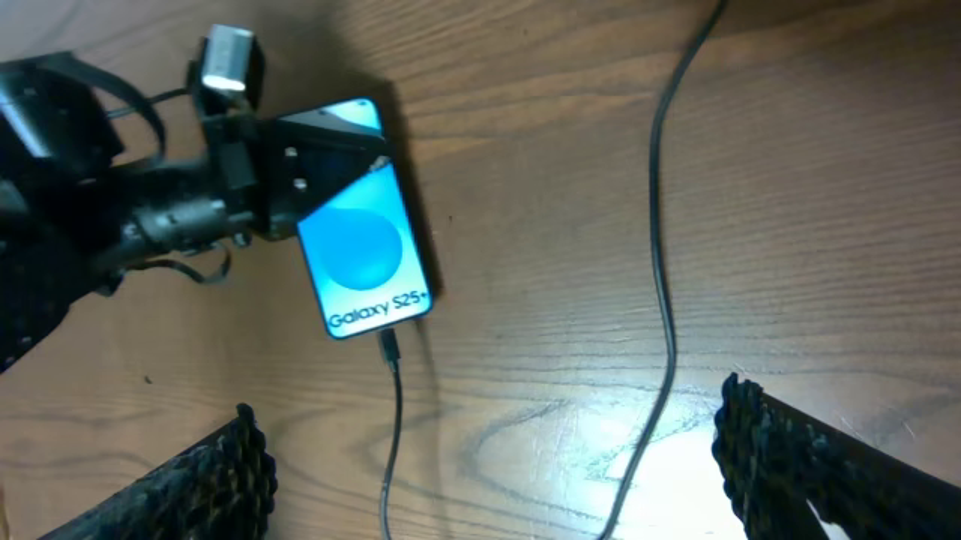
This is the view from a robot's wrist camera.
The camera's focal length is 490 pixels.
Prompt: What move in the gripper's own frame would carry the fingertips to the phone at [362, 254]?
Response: left 80 millimetres, down 61 millimetres, forward 240 millimetres

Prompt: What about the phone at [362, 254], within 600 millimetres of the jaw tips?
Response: yes

